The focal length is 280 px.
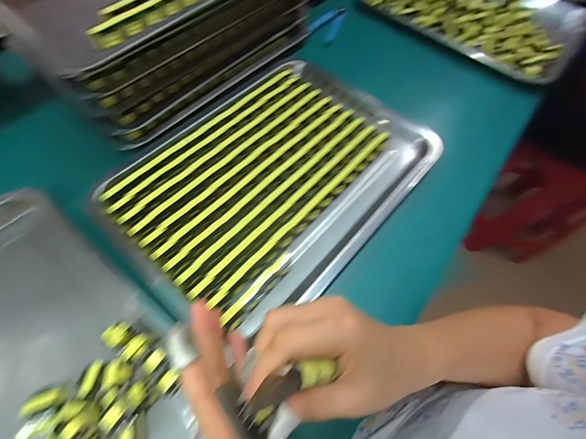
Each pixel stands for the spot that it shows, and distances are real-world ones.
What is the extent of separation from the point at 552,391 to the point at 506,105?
0.38 metres

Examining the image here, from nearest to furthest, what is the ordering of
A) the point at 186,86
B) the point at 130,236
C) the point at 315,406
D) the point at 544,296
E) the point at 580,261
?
the point at 315,406 < the point at 130,236 < the point at 186,86 < the point at 580,261 < the point at 544,296

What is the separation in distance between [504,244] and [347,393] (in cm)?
135.8

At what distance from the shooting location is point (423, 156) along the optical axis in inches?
15.01

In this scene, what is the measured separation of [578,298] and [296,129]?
144.6 cm

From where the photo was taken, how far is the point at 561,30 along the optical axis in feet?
2.00

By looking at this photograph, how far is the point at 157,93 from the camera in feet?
1.26

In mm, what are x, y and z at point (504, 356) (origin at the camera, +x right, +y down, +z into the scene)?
(203, 132, 270)

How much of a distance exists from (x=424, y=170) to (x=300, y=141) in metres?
0.17

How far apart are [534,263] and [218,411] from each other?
1.43 meters

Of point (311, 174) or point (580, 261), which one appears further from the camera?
point (580, 261)

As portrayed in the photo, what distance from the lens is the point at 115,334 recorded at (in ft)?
0.85

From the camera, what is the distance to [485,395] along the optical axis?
0.813 feet

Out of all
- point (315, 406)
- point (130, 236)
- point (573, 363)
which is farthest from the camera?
point (130, 236)

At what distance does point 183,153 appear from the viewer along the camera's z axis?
0.37 meters

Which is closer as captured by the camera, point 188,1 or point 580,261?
point 188,1

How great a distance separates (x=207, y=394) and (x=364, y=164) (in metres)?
0.30

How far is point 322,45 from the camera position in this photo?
52.5 centimetres

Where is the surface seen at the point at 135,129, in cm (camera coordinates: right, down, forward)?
(-21.2, -12.2, 37.9)

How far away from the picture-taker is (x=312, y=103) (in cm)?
41.9

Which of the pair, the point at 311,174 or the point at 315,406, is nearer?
the point at 315,406

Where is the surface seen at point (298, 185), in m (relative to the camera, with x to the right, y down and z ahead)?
(0.007, -0.043, 0.350)

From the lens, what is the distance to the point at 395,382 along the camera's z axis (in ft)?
0.60
